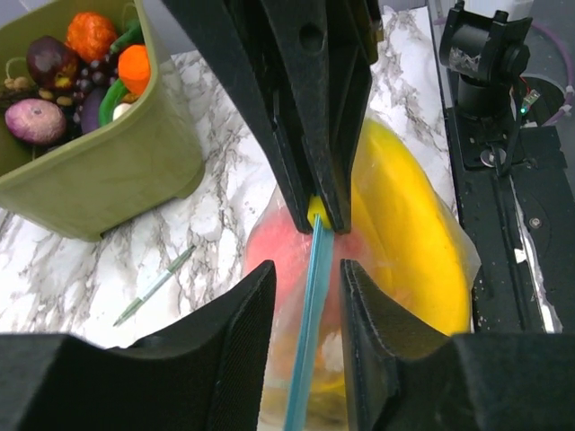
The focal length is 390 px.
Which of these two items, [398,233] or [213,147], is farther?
[213,147]

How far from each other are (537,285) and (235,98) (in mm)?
370

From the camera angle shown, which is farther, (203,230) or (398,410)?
(203,230)

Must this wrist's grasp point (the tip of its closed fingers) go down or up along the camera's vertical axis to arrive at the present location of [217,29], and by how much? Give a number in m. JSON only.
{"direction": "up", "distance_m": 0.080}

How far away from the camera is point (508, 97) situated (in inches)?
18.41

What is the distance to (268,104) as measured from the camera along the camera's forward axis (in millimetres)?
144

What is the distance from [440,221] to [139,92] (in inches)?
21.07

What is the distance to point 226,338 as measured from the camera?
0.082 meters

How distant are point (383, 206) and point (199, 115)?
54.2 cm

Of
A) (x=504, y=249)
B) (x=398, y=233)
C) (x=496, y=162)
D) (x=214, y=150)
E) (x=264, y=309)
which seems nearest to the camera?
(x=264, y=309)

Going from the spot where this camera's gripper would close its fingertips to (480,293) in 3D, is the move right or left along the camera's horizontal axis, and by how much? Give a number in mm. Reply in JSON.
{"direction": "right", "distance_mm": 193}

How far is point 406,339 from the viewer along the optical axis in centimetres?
7.3

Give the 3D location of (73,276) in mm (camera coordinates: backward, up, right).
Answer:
(-575, -86, -300)

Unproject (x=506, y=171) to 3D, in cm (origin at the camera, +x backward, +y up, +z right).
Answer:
(-43.6, 5.3, 25.9)

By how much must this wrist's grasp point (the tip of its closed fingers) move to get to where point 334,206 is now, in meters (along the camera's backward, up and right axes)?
(-0.009, 0.024, 0.012)

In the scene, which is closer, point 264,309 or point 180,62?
point 264,309

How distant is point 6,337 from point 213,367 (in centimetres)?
3.4

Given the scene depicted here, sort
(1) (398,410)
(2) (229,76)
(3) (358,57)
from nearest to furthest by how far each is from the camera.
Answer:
(1) (398,410) < (2) (229,76) < (3) (358,57)

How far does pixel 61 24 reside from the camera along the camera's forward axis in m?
0.677

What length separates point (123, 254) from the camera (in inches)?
22.30

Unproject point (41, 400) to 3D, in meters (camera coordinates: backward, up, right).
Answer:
(-0.033, -0.015, -0.020)

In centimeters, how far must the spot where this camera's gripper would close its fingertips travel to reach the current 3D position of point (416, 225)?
7.2

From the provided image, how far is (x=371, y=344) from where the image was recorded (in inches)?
2.83

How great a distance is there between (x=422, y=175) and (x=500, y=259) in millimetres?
261

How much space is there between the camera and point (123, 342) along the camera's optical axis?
0.493 meters

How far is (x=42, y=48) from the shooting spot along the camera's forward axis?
633mm

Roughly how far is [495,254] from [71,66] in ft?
2.210
